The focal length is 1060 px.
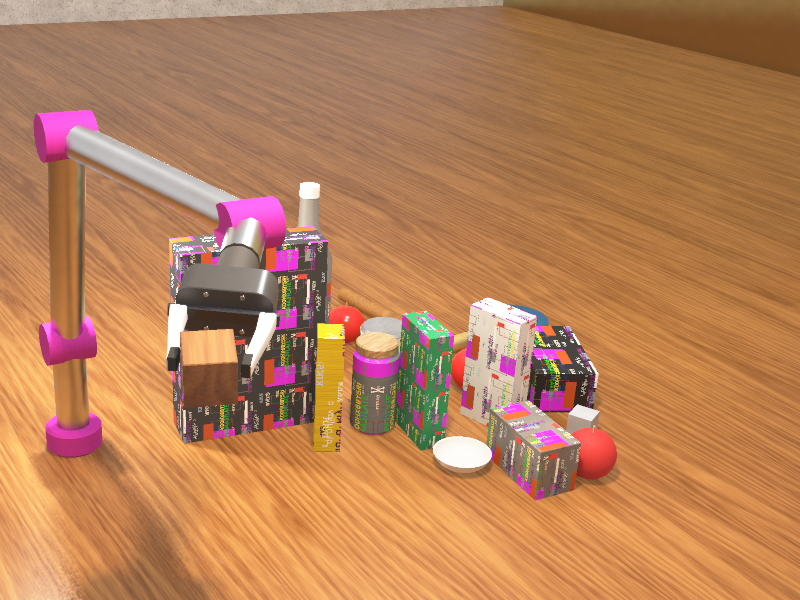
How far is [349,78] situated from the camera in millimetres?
3744

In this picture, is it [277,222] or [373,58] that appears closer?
[277,222]

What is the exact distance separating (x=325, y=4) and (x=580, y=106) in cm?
194.8

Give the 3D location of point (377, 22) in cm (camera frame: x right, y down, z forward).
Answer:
(-10.4, -128.3, 491.2)

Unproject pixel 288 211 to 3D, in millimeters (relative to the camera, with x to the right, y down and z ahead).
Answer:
(-251, -200, 2395)

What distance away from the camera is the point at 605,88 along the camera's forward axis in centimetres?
386.3

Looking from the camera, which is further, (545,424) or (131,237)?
(131,237)

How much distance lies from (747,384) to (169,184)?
1048mm

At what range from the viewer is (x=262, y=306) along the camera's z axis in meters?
0.997

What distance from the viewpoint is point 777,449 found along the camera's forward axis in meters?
1.558

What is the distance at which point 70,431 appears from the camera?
1416 millimetres

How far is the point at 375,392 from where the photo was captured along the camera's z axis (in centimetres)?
149.0

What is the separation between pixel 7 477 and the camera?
1370 millimetres

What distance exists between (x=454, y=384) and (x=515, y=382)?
0.612ft

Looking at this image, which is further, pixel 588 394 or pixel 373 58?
pixel 373 58

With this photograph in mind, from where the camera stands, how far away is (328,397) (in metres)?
1.439

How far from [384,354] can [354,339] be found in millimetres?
311
